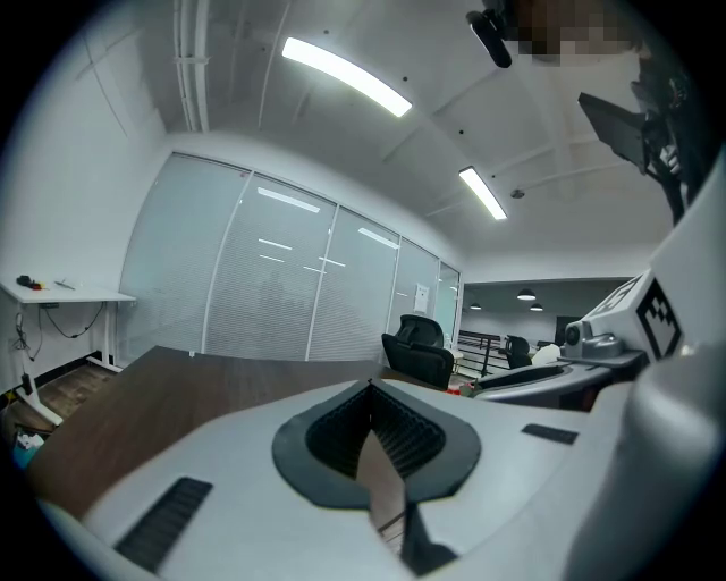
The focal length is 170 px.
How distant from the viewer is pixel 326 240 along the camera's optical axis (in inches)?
75.55

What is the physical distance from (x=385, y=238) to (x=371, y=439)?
7.711ft

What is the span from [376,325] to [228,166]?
8.568 ft

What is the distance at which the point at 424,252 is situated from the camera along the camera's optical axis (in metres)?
2.877

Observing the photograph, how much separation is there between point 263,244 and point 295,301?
67.4 cm

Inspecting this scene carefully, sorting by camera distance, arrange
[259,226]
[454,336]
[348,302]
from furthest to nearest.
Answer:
[454,336] → [348,302] → [259,226]

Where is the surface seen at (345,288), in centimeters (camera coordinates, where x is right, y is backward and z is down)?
(-23.7, -204.0, -3.1)

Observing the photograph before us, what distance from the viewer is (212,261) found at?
4.242 ft

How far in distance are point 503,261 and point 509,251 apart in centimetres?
27.7

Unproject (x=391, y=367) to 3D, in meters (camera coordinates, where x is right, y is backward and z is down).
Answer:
(0.186, -1.126, 0.529)

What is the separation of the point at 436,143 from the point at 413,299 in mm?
2379

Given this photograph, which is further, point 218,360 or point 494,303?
point 494,303

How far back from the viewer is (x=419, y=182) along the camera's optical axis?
2808 mm

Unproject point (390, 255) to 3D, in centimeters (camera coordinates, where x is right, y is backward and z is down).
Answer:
(37.1, -243.4, -51.6)

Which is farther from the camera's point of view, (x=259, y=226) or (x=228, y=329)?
(x=259, y=226)

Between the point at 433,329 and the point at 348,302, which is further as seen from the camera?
the point at 348,302

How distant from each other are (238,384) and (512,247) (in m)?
4.537

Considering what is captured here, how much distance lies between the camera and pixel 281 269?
1.660m

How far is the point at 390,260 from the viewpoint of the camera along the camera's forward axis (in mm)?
2432

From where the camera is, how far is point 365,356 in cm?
217.3

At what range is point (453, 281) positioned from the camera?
344.2cm

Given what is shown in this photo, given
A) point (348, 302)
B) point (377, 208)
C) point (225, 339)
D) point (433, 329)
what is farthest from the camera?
point (377, 208)

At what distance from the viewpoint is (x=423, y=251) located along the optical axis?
285.7 cm
